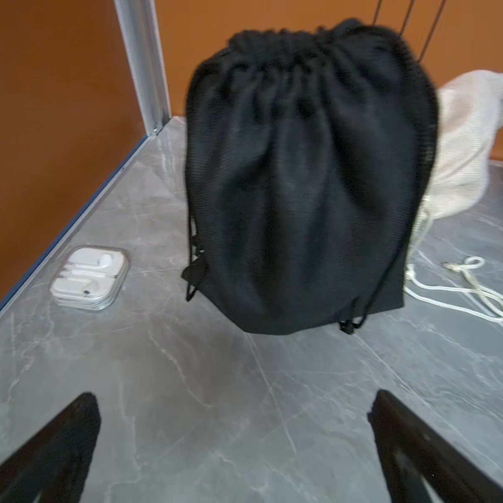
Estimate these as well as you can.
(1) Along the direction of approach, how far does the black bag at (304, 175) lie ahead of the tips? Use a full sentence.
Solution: In the pointing direction, the distance still to close between the jaws and the black bag at (304, 175) is 6 centimeters.
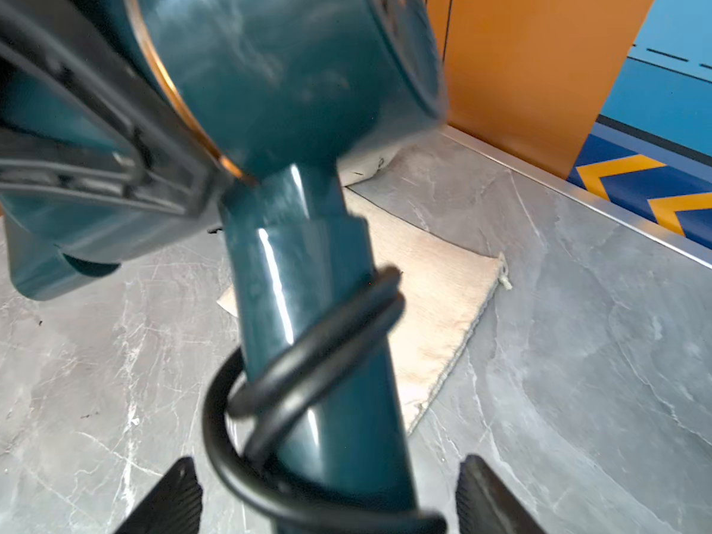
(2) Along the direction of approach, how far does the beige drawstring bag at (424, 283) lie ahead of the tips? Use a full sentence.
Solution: In the pointing direction, the distance still to close between the jaws and the beige drawstring bag at (424, 283) is 31 centimeters.
